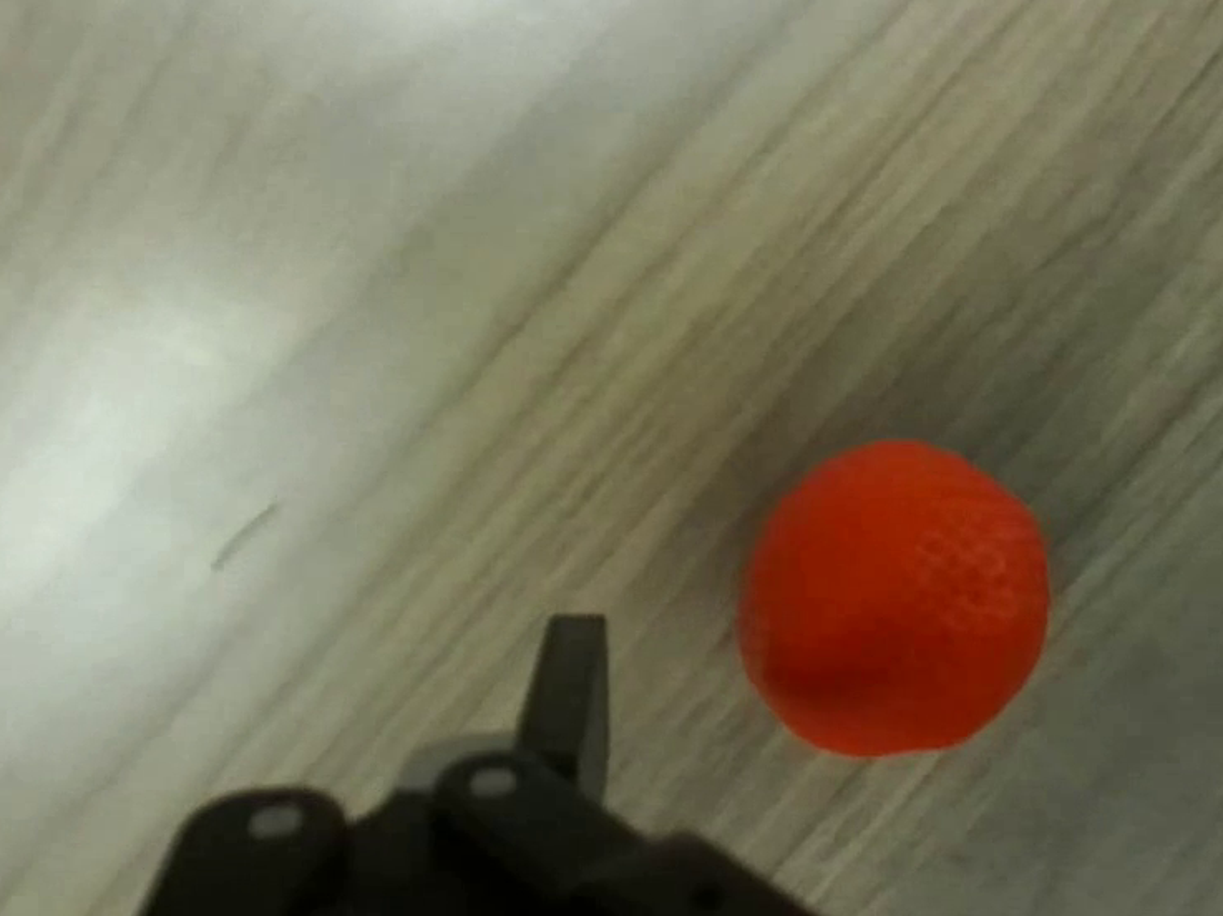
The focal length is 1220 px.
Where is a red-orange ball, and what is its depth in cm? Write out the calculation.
Location: (896, 573)
Endpoints: (858, 756), (935, 447)
Size in pixels = sqrt((935 - 858)^2 + (756 - 447)^2) = 318 px
Actual size ≈ 4.4 cm
Distance = focal length * actual size / size in pixels = 1220 * 4.4 / 318 = 16.9 cm
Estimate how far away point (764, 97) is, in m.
0.178
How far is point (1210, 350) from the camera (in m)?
0.190
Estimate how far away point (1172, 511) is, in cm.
19.6
